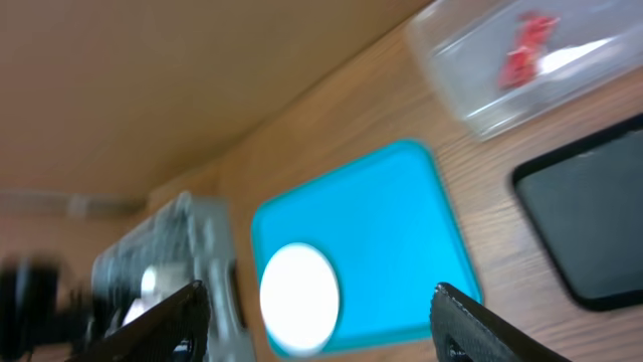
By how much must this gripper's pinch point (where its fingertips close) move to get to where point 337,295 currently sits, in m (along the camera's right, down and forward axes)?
(0.033, 0.171, 0.487)

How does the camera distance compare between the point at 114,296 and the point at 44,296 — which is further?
the point at 114,296

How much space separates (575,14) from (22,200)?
3.833 ft

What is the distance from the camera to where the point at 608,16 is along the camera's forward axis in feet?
1.396

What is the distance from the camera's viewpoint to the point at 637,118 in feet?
1.289

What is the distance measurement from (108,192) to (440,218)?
2.754 feet

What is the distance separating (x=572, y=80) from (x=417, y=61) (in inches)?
9.28

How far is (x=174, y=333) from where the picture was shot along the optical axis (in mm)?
74

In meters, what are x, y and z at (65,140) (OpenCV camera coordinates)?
(-0.495, -0.077, 0.632)

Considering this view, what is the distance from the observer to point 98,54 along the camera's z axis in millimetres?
482

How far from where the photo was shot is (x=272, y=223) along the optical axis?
2.341 ft

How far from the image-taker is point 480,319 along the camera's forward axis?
0.227 feet

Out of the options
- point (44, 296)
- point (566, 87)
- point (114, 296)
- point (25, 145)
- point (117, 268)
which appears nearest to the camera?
point (566, 87)

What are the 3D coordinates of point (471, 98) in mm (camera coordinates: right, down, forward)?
(240, -128, 510)

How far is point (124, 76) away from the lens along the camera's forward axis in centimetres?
53.4

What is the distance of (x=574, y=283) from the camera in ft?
1.312

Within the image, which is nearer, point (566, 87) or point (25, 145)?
point (566, 87)

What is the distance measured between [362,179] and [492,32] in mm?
315

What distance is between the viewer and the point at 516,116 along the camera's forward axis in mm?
466

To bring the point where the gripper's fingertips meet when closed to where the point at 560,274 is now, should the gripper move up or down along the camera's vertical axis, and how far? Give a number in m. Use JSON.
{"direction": "down", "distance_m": 0.085}

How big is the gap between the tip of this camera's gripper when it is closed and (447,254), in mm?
448

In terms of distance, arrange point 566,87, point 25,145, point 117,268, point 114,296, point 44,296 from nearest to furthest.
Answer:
1. point 566,87
2. point 44,296
3. point 114,296
4. point 25,145
5. point 117,268

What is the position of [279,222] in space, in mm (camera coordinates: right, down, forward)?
(-84, 93, 703)

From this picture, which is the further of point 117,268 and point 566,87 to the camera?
point 117,268

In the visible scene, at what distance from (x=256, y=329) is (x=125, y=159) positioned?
485mm

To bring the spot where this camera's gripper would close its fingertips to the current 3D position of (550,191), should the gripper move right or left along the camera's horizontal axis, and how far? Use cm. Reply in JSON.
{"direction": "right", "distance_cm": 30.8}

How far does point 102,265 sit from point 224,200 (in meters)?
0.477
